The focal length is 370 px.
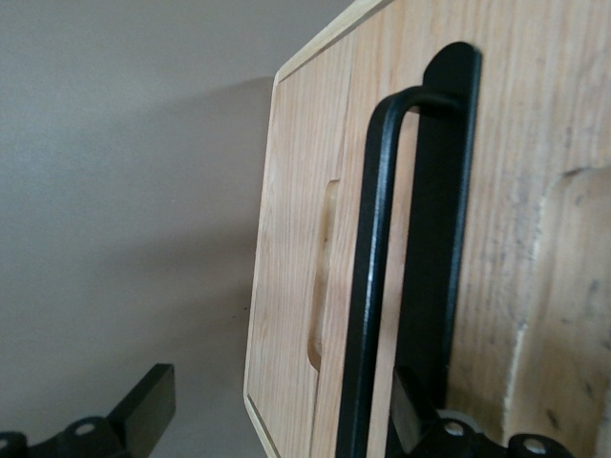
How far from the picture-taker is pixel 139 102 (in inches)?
13.18

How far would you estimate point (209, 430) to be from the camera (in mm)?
400

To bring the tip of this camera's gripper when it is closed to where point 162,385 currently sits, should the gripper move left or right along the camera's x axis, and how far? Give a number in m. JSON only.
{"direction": "left", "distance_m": 0.041}

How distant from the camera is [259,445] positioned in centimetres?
42.8

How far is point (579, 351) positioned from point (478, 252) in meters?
0.04

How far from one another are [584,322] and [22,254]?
38.0 cm

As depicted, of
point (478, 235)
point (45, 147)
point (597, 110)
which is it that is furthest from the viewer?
point (45, 147)

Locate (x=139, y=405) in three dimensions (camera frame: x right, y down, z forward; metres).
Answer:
(-0.053, 0.054, 0.115)

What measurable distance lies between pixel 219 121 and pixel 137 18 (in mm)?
109

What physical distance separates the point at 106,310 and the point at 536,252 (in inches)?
13.79

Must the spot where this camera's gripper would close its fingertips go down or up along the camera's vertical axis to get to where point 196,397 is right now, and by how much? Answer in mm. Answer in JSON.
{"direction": "down", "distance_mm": 120}

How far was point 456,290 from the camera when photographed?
14.4 cm

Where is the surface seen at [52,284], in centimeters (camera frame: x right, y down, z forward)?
(-22.4, 4.4, 32.1)

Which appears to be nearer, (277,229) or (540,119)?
(540,119)

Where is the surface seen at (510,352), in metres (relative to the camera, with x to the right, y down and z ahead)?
(0.068, 0.040, 0.123)

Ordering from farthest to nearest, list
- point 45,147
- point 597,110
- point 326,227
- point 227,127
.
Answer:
point 227,127 > point 45,147 > point 326,227 > point 597,110

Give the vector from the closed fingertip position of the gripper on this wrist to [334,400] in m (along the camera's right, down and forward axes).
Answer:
(0.028, 0.051, 0.065)

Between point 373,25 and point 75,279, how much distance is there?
0.32 metres

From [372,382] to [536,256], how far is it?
77mm

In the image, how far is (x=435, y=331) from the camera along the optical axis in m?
0.15

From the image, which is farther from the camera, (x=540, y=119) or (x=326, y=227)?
(x=326, y=227)

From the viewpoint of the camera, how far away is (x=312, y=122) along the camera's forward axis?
0.28m

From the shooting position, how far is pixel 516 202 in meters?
0.12

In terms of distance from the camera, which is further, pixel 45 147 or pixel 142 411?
pixel 45 147

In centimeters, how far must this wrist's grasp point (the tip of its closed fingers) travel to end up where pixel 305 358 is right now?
11.5

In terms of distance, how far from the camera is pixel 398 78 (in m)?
0.19

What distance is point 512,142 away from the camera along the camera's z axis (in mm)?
127
